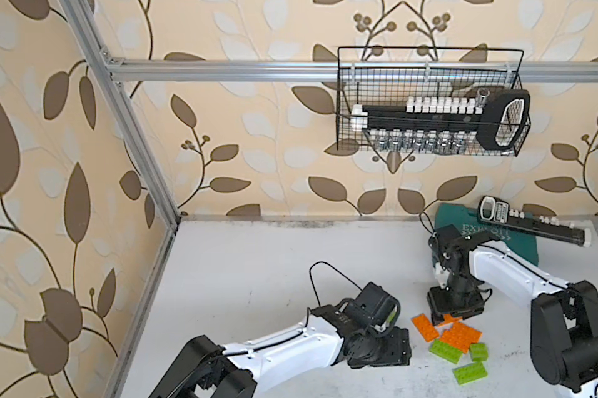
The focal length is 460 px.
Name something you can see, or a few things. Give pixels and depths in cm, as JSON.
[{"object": "socket rail on case", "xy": [491, 209], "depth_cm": 116.1}]
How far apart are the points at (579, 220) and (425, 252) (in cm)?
43.1
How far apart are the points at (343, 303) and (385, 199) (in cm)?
54.7
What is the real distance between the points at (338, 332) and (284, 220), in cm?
66.5
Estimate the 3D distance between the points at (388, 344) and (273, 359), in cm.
31.6
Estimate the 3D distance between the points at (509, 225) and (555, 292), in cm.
52.0
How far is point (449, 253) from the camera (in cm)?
81.4
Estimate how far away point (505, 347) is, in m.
0.988
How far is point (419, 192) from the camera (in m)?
1.201
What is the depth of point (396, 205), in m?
1.237
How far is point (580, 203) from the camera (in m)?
1.224
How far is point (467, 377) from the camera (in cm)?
94.6
